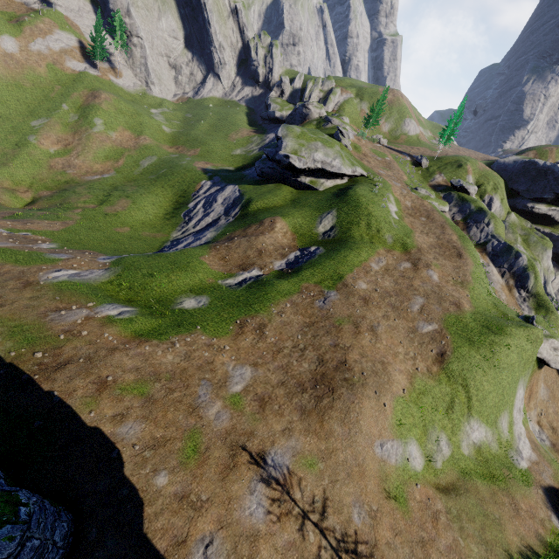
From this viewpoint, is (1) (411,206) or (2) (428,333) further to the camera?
(1) (411,206)

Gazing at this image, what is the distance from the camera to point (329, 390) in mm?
16734

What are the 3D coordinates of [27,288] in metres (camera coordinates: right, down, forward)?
(-17.66, 0.64, 19.59)

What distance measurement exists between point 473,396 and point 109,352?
2418 cm

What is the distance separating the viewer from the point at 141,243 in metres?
34.9

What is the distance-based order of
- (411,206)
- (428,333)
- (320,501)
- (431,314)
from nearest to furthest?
(320,501) → (428,333) → (431,314) → (411,206)

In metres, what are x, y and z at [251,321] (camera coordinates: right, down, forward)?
(-2.01, 3.10, 20.45)

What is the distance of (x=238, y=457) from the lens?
43.7 feet

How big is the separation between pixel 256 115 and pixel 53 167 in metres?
45.5

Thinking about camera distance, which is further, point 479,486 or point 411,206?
point 411,206

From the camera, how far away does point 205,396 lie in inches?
603

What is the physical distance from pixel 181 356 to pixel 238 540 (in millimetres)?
9302

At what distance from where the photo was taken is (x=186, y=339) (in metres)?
18.1

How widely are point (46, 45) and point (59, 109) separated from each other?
1695 cm

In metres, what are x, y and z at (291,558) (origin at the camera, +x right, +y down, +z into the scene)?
(0.46, 10.93, 10.95)

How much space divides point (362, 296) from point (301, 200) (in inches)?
705

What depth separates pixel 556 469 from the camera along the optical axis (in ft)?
70.1

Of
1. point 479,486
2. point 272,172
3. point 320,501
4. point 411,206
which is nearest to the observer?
point 320,501

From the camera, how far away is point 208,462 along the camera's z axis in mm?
12742

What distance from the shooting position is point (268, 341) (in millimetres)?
19359

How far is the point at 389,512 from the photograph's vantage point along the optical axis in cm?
1386

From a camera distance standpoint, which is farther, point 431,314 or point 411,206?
point 411,206

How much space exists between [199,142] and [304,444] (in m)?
60.6
